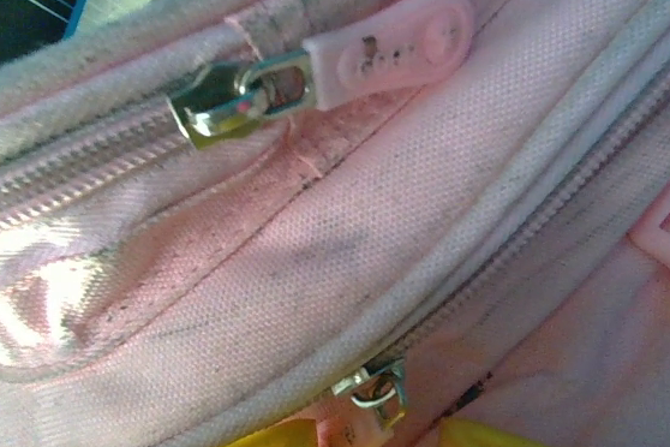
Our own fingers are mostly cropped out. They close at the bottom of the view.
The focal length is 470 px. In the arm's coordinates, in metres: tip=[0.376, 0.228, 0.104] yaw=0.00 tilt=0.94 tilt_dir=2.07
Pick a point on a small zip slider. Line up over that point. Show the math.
Small zip slider: pixel (377, 389)
Spot straight below the gripper: (377, 442)
Error right in the image: about 0.005 m
Error up in the image: about 0.009 m
Image right, in the arm's axes = (cos(yaw), sin(yaw)) = (cos(0.00), sin(0.00)) = (1.000, 0.000)
Image up, in the arm's axes = (-sin(yaw), cos(yaw)) = (0.000, 1.000)
Move = error right * image right + error up * image up = 0.005 * (1.000, 0.000) + 0.009 * (0.000, 1.000) = (0.005, 0.009) m
Goal = tip + move = (0.376, 0.228) + (0.005, 0.009) = (0.381, 0.237) m
Distance to move = sqrt(0.005^2 + 0.009^2) = 0.010 m
Already lined up (within 0.02 m)? 0.010 < 0.02, so yes
